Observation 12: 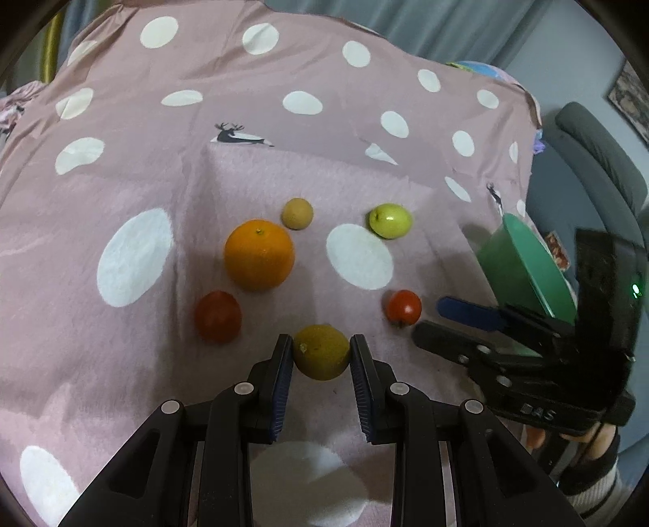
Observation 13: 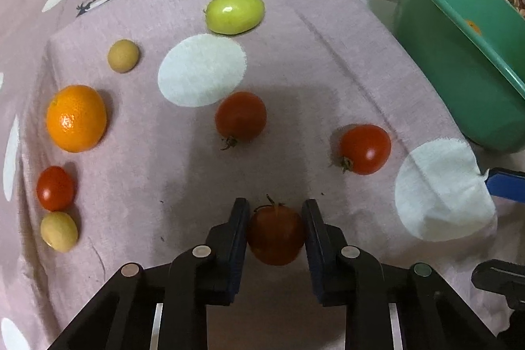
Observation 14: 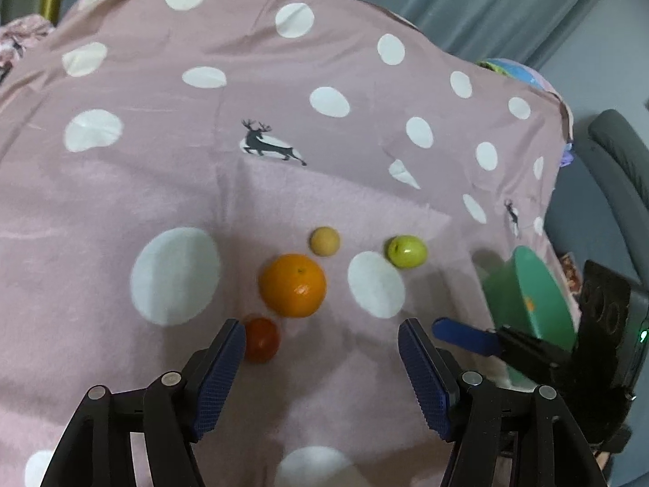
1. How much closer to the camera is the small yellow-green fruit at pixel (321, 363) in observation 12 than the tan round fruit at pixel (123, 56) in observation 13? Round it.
4 centimeters
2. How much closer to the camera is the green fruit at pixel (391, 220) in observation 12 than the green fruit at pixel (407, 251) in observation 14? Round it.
5 centimeters
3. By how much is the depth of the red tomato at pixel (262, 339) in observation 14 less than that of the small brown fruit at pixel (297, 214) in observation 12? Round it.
3 centimeters
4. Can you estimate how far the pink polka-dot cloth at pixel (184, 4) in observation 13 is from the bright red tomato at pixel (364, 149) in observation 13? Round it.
19 centimeters
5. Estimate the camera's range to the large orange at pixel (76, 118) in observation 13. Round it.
11 centimeters
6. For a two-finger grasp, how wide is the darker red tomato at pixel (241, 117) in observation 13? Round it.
3 centimeters
